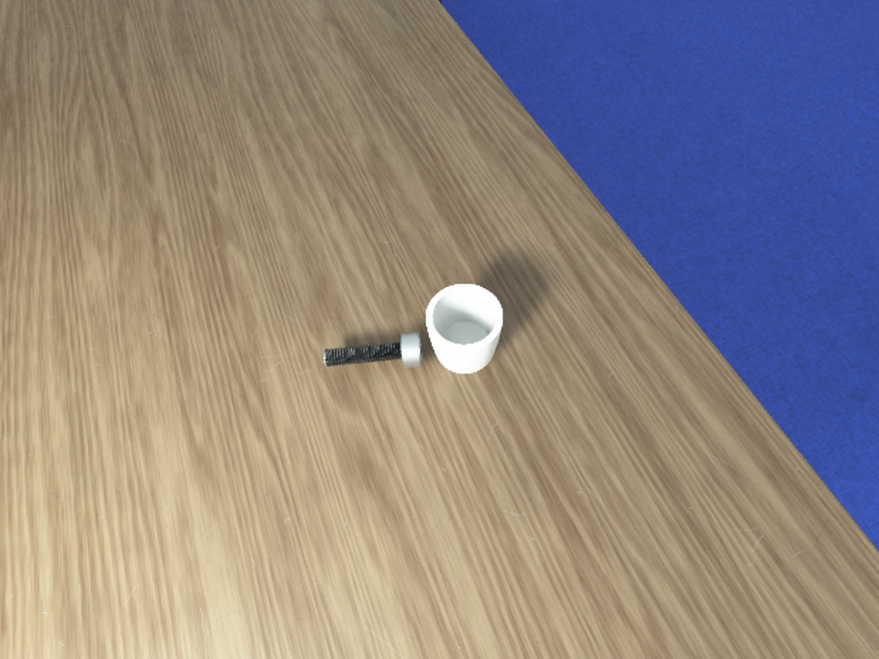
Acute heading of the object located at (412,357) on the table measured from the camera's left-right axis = 5 deg
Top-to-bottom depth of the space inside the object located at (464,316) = 3.6 cm
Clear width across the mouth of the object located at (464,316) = 3.9 cm
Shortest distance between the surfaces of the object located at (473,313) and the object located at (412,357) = 0.7 cm
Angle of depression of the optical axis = 61 deg
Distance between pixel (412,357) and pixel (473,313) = 5.1 cm
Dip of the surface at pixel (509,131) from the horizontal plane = 0 deg
